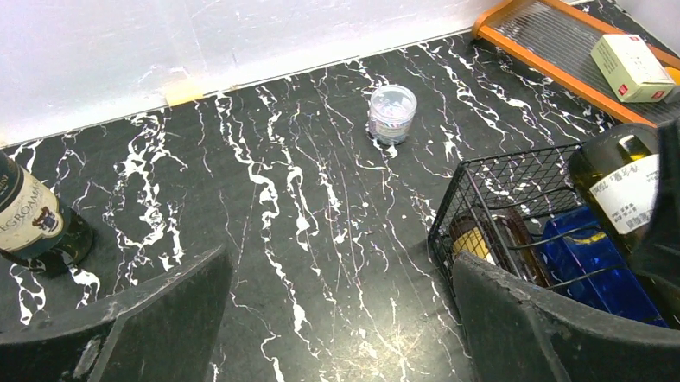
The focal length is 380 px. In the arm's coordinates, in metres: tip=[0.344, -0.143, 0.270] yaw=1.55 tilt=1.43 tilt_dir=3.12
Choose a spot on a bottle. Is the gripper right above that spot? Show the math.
Bottle: pixel (38, 232)
Where the gripper would land: (336, 365)
Gap right in the image: about -0.286 m
Gap up in the image: about 0.104 m
Image right, in the arm's axes = (cos(yaw), sin(yaw)) = (cos(1.55), sin(1.55)) = (0.021, 1.000)
Image up, in the arm's axes = (-sin(yaw), cos(yaw)) = (-1.000, 0.021)
Move = gap right * image right + gap up * image up = -0.286 * (0.021, 1.000) + 0.104 * (-1.000, 0.021) = (-0.110, -0.284) m
Target = tip + move = (0.344, -0.143) + (-0.110, -0.284) = (0.234, -0.427) m
Length of the move = sqrt((-0.110)^2 + (-0.284)^2) = 0.305 m
Lined up (within 0.02 m)? 0.305 >= 0.02, so no
